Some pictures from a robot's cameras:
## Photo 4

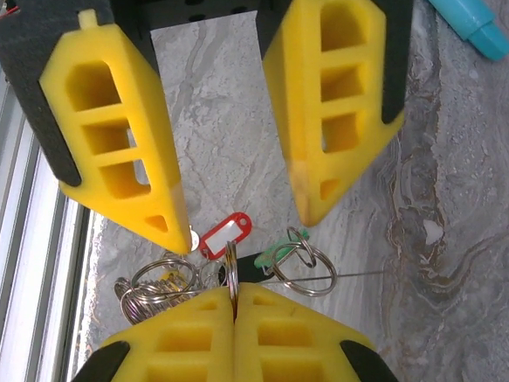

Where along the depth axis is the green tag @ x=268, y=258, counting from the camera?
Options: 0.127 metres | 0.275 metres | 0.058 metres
0.275 metres
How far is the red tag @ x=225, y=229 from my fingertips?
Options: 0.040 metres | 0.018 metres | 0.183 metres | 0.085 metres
0.183 metres
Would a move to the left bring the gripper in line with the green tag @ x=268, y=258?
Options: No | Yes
No
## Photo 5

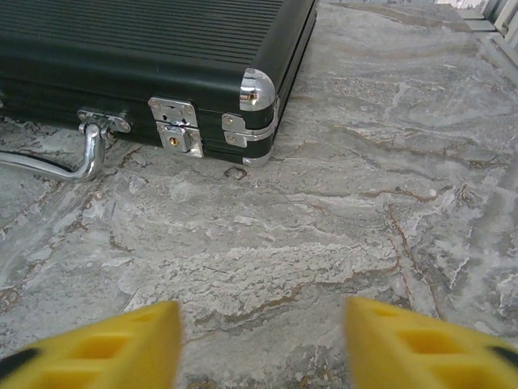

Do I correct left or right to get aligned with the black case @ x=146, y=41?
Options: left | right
left
